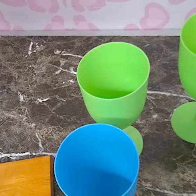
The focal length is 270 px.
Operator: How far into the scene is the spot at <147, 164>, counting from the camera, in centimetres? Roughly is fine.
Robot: 43 centimetres
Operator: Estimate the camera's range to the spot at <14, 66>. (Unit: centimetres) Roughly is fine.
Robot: 60 centimetres
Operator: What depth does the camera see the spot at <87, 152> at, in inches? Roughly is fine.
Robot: 12 inches
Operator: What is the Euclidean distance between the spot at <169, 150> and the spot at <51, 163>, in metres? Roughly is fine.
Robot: 0.19 metres
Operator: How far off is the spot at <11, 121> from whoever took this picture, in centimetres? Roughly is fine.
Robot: 51 centimetres
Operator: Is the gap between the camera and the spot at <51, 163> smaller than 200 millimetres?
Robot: No
